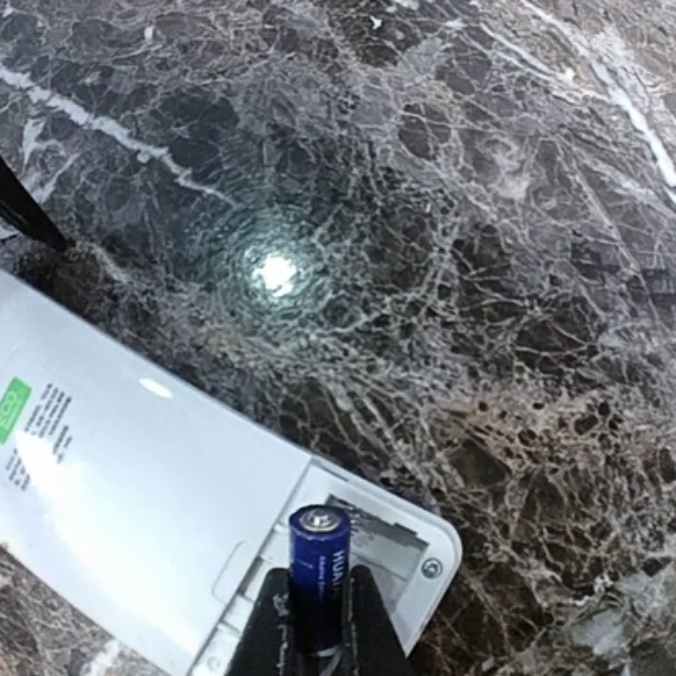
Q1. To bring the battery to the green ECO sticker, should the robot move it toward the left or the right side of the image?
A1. left

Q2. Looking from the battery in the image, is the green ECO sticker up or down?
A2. up

